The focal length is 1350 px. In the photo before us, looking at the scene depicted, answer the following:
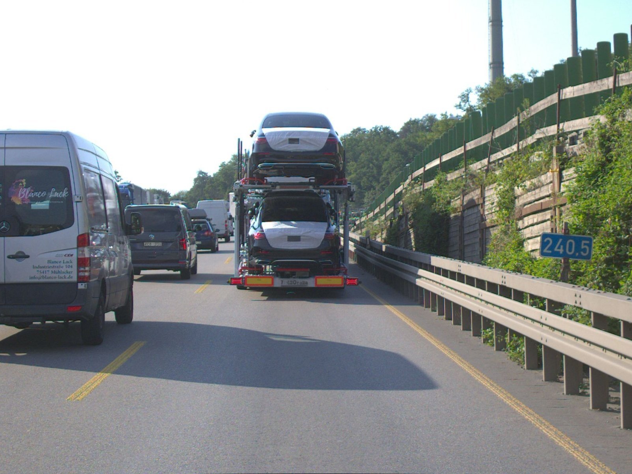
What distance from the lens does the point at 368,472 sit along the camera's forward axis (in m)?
8.27

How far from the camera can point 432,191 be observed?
34972 millimetres

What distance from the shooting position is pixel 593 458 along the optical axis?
345 inches

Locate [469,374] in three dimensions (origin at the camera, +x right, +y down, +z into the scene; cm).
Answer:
(152, 136, 1344)

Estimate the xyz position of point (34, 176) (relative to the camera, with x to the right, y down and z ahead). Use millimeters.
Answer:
(-3129, -667, 15004)

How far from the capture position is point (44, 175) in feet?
60.2

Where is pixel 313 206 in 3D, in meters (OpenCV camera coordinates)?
(-0.05, -0.60, 27.30)

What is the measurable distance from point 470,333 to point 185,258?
1727cm

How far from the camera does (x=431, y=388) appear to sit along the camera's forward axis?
495 inches

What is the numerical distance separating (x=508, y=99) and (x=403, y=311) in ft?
18.9

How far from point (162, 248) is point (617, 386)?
24151 millimetres

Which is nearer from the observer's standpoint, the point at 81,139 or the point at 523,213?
the point at 81,139

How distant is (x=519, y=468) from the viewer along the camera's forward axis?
840cm

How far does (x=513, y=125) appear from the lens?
26371 millimetres

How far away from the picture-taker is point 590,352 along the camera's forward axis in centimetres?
1101

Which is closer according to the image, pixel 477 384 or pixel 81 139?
pixel 477 384

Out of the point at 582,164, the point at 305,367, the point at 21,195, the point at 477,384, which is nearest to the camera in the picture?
the point at 477,384

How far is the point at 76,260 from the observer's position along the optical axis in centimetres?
1508

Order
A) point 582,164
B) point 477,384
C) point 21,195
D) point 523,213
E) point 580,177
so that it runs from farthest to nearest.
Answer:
1. point 523,213
2. point 582,164
3. point 580,177
4. point 21,195
5. point 477,384

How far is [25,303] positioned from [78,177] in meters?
1.51

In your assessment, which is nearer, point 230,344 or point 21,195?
point 21,195

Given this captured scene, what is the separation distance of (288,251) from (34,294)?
1127 centimetres

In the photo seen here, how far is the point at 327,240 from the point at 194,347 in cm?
992
